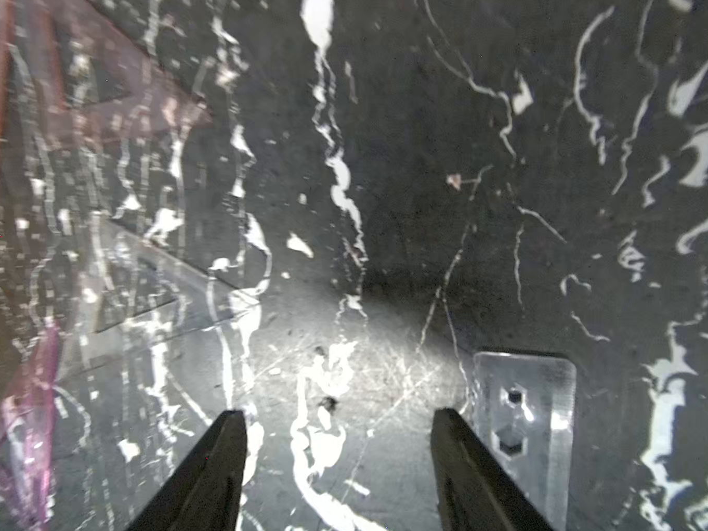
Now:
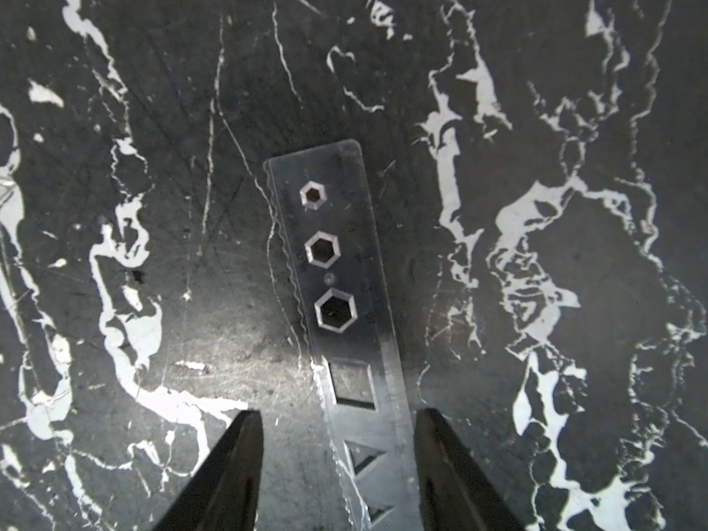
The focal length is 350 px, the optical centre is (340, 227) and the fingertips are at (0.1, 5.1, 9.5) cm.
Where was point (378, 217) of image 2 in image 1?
[576, 433]
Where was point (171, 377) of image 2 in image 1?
[338, 490]
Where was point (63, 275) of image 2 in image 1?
[274, 380]
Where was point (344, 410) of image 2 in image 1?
out of view
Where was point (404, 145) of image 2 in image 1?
[622, 379]
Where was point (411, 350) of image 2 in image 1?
out of view
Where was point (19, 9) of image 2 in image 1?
[298, 179]
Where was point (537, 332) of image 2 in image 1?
out of view
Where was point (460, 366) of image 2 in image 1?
out of view
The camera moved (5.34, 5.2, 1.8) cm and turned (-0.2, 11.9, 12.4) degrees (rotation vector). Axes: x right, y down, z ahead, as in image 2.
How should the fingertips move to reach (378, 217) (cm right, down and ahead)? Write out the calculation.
Match in image 1: (576, 433)
Lens distortion: small, but non-square pixels can throw off triangulation
Estimated depth ≈ 11.7 cm
Right of the camera = (x − centre x) × depth ÷ focal length = (378 − 340) × 11.7 ÷ 350 = 1.3 cm
Down from the camera = (y − centre y) × depth ÷ focal length = (217 − 227) × 11.7 ÷ 350 = -0.3 cm
Offset = (right, down, depth) − fingertips = (1.3, -0.3, 11.7) − (0.1, 5.1, 9.5) = (1.2, -5.4, 2.2) cm
Between the fingers? no
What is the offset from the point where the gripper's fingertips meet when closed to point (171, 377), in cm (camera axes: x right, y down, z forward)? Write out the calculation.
Match in image 1: (338, 490)
Lens distortion: small
With the camera's turn undone = (338, 490) rotated by (0.2, -11.9, -12.4) degrees = (322, 492)
Disparity in x = 322 − 171 = 151 px
Pixels from centre = 322 − 340 = -18 px
Depth = (focal length × move right − pixels from centre × move ahead) ÷ disparity = (350 × 5.34 − (-18) × 1.8) ÷ 151 = (1869 − (-32.4)) ÷ 151 = 1901.4 ÷ 151 = 12.6 cm
Right of the camera ≈ -6.1 cm
Down from the camera ≈ 5.0 cm
Offset = (right, down, depth) − fingertips = (-6.1, 5.0, 12.6) − (0.1, 5.1, 9.5) = (-6.2, -0.1, 3.1) cm
Between the fingers? no
